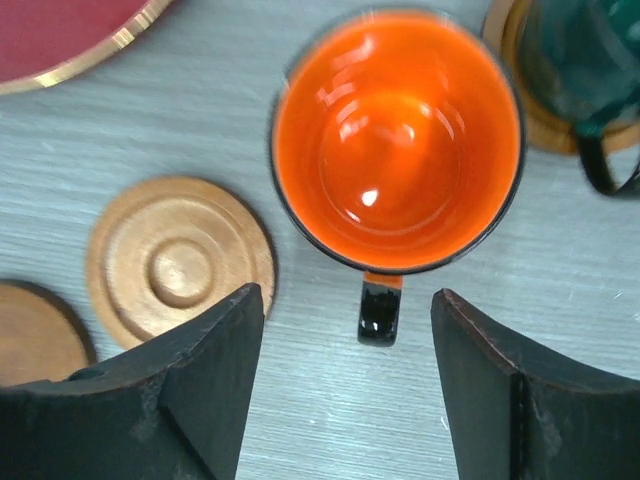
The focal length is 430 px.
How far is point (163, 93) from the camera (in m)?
0.242
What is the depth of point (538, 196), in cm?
23.6
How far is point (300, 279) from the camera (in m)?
0.248
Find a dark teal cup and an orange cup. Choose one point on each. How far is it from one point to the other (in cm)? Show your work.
Dark teal cup: pixel (627, 60), depth ≈ 14.0 cm
Orange cup: pixel (399, 140), depth ≈ 21.6 cm
Gap across the image ≈ 6.7 cm
Depth gap = 21.6 - 14.0 = 7.6 cm
Straight-line distance = sqrt(gap across the image^2 + depth gap^2) = sqrt(6.7^2 + 7.6^2) = 10.1 cm
